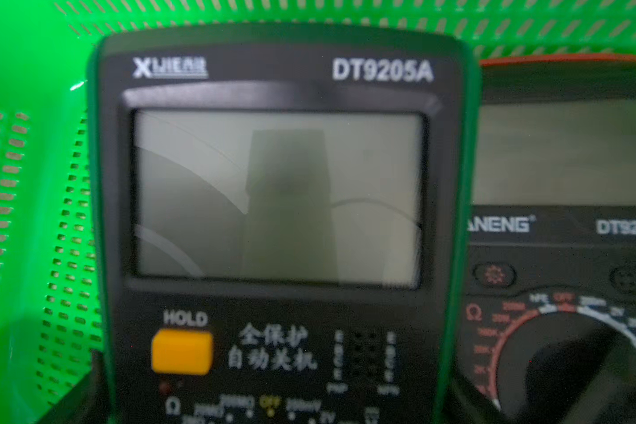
### Please give the horizontal and the vertical move that line up the jaws with the multimeter at (281, 148). No need to be exact.
0 centimetres to the right / 7 centimetres up

### What's the distance to the multimeter at (281, 148) from the camera position? No need to be exact.
around 6 centimetres

